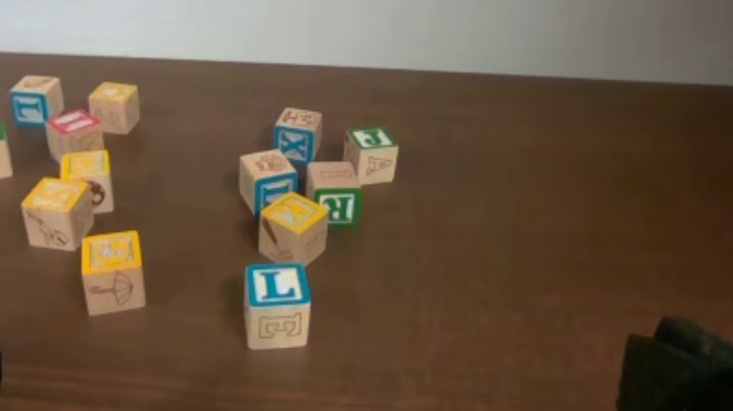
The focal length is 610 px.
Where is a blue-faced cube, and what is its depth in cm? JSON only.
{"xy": [268, 179], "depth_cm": 40.0}
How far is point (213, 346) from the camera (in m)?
0.312
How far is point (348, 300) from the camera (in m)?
0.343
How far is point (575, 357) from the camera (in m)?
0.313
